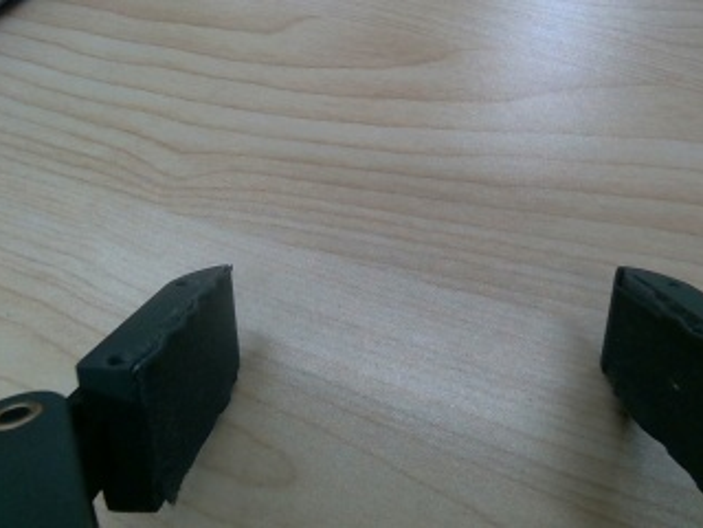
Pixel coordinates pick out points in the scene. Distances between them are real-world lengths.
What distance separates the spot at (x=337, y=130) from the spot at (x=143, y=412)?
approximately 9.5 centimetres

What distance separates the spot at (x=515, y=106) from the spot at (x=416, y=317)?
approximately 7.4 centimetres

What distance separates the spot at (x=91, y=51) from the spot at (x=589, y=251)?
approximately 16.2 centimetres

